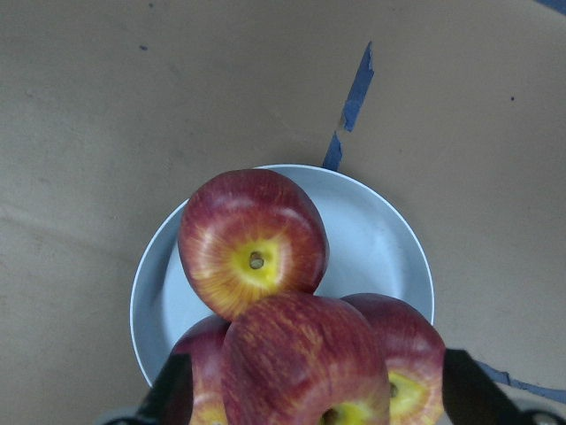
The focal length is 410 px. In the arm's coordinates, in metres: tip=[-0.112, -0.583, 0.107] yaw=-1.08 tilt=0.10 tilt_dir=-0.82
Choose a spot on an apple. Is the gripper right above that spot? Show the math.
Apple: pixel (303, 363)
Going straight down, the gripper lands at: (315, 361)
Offset right in the image ≈ -0.007 m
Offset up in the image ≈ 0.008 m
Image right, in the arm's axes = (cos(yaw), sin(yaw)) = (cos(-1.08), sin(-1.08)) = (0.471, -0.882)
Image up, in the arm's axes = (-sin(yaw), cos(yaw)) = (0.882, 0.471)
Move = offset right × image right + offset up × image up = -0.007 × (0.471, -0.882) + 0.008 × (0.882, 0.471) = (0.004, 0.010) m
Target = tip + move = (-0.112, -0.583) + (0.004, 0.010) = (-0.108, -0.573) m
Distance to move = √(0.004² + 0.010²) = 0.011 m
Lined up (within 0.02 m)? 0.011 < 0.02, so yes
